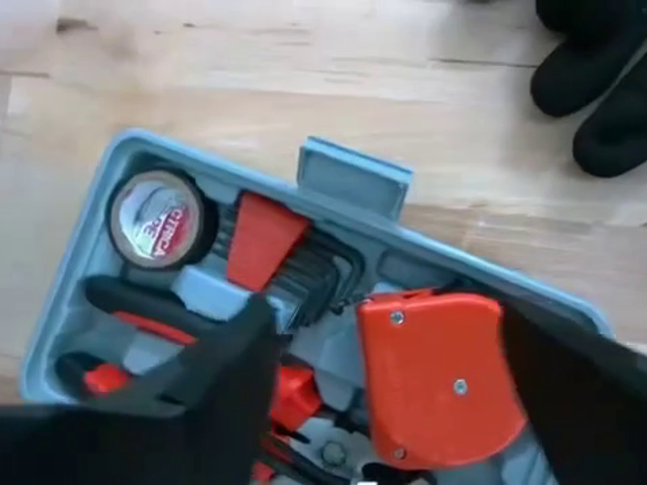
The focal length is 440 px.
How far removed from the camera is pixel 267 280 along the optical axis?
0.573ft

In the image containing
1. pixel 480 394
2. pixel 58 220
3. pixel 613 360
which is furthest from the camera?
pixel 58 220

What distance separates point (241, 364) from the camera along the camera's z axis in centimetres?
7.6

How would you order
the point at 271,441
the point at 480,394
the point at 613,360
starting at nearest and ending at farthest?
1. the point at 613,360
2. the point at 480,394
3. the point at 271,441

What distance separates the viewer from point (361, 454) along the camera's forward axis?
160mm

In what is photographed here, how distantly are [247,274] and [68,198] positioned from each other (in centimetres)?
10.7

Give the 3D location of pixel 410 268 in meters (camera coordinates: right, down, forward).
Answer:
(0.035, 0.010, 0.171)

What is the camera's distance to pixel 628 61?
0.156 meters

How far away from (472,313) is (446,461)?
51 mm

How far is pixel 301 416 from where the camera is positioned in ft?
0.536

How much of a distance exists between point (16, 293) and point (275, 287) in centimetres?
13.9

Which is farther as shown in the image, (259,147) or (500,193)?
(259,147)

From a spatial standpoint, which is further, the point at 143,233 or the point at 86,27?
the point at 86,27

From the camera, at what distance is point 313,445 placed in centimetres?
16.4

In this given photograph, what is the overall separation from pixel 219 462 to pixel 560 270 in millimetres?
149

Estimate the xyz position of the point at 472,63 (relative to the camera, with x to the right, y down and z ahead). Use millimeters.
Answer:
(62, -75, 179)

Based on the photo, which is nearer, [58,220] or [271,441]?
[271,441]

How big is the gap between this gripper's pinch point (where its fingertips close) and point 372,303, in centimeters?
4.2

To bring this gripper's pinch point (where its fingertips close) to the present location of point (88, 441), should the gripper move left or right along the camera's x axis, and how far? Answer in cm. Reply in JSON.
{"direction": "left", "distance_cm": 3.9}

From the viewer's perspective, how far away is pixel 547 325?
83 millimetres

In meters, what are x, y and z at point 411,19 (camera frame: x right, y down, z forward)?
(0.038, -0.096, 0.185)

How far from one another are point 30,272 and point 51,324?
0.142 feet

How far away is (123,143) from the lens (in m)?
0.188

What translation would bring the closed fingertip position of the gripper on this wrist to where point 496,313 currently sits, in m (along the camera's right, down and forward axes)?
(0.039, 0.005, 0.033)

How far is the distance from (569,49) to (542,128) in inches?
1.19

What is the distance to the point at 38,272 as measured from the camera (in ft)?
0.721

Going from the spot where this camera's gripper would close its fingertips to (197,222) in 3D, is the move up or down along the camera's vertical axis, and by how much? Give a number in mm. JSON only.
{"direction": "up", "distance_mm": 27}
